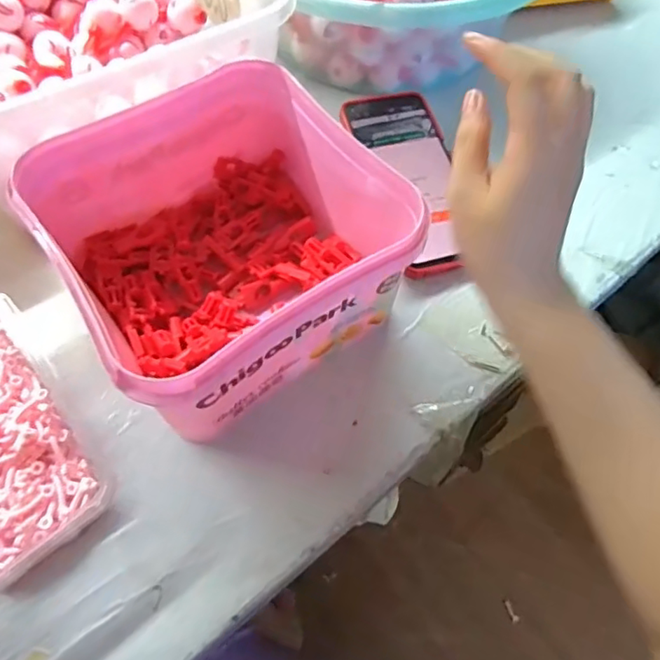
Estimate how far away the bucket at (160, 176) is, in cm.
37.3
